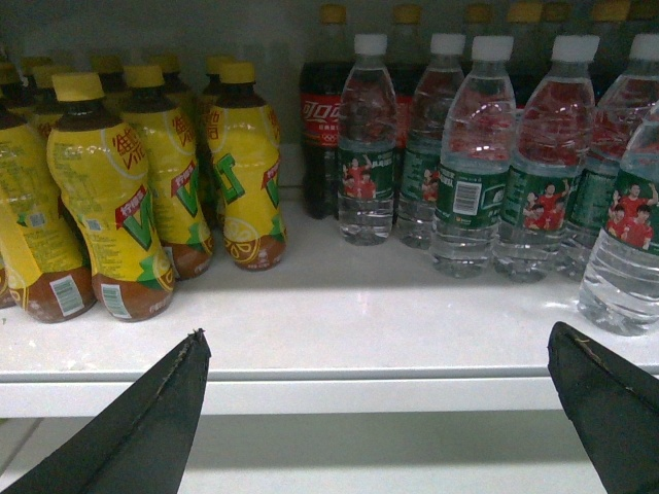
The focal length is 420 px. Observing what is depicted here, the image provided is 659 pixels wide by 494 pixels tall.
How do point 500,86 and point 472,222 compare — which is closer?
point 500,86

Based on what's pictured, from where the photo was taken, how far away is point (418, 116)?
0.42 meters

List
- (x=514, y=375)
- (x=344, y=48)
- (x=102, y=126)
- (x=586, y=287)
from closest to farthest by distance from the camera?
(x=102, y=126), (x=514, y=375), (x=586, y=287), (x=344, y=48)

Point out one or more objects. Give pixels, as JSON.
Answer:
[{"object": "water bottle", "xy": [622, 248]}]

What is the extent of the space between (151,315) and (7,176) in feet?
0.50

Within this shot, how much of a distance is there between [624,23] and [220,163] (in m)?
0.46

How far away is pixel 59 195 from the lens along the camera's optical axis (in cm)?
33.3

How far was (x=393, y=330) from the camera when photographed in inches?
14.30

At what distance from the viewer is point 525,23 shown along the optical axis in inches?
16.07

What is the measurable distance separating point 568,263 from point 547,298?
53 millimetres

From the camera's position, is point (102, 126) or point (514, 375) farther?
point (514, 375)

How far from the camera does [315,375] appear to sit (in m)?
0.33

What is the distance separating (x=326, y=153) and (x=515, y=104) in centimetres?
20.7

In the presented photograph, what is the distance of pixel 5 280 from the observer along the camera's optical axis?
371 millimetres

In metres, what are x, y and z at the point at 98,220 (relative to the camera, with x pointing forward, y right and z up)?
(0.312, -0.182, 0.029)

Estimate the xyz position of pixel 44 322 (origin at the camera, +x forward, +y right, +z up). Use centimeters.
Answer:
(36.5, -26.1, -5.6)

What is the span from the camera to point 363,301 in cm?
40.0

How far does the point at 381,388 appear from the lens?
1.052ft
